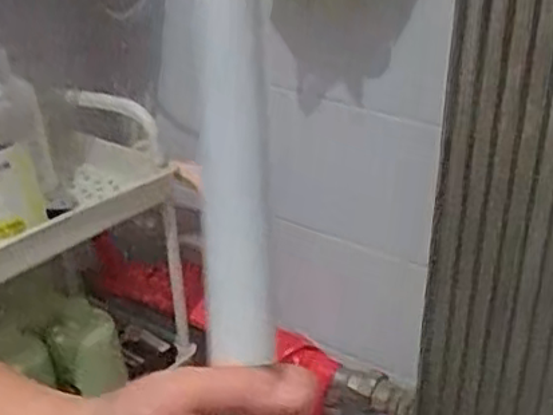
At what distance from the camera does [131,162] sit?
0.814 metres

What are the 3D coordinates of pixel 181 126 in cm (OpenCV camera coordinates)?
(-10.9, -9.3, 91.1)

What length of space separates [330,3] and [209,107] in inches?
9.64

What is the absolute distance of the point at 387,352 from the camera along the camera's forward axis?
2.780 feet

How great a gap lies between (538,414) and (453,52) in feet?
1.106

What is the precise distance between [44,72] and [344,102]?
31.6cm

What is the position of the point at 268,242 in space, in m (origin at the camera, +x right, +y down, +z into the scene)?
(-0.009, 0.043, 0.916)

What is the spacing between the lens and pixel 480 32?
0.587m

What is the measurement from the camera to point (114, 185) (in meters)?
0.831

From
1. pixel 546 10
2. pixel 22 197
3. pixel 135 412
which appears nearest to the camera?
pixel 135 412

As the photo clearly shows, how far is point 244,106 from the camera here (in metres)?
0.846

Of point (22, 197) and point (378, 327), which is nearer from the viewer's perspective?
point (22, 197)

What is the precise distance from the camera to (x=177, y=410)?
12.69 inches

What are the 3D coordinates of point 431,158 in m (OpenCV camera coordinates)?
(0.145, -0.045, 0.707)

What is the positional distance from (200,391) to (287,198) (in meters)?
0.553

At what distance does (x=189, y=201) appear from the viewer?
0.838 metres

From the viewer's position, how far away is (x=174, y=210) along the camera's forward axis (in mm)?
853

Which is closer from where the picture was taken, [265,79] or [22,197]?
[22,197]

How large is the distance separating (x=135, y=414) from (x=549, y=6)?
36.0 centimetres

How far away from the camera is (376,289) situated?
829 mm

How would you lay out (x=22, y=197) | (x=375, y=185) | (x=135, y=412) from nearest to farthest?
(x=135, y=412), (x=22, y=197), (x=375, y=185)

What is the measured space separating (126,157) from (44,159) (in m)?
0.083
